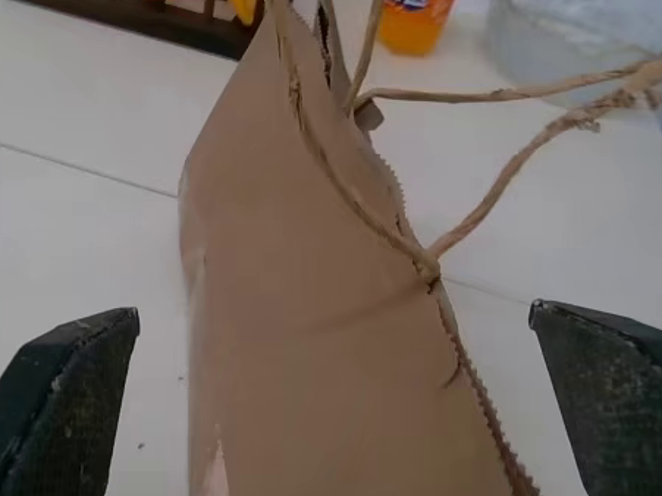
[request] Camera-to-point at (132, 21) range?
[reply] around 426 mm
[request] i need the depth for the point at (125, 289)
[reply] around 263 mm
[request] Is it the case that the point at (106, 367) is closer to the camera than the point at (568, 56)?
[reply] yes
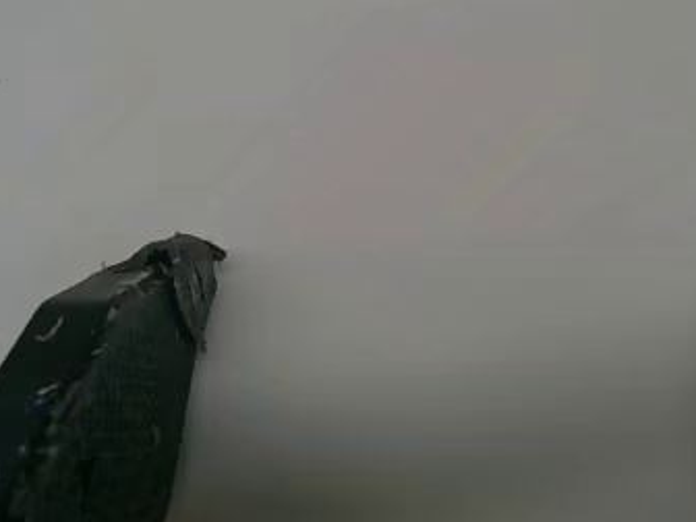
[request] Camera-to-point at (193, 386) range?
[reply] around 102 mm
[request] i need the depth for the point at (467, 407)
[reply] around 99 mm
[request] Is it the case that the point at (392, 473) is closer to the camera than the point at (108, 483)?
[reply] no
